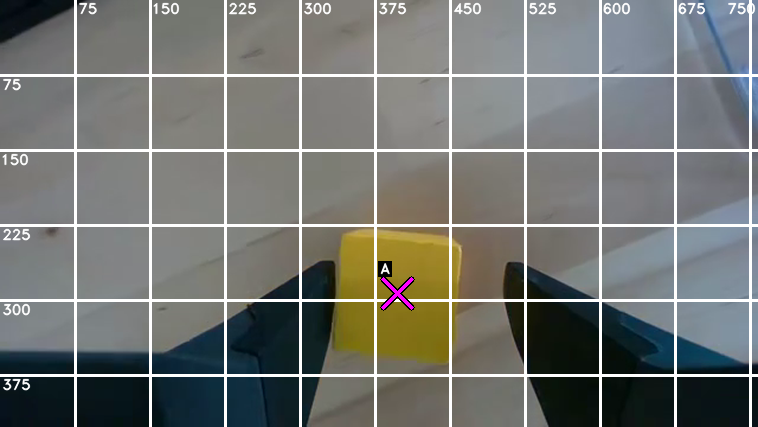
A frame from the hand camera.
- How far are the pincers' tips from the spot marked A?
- 1.0 cm
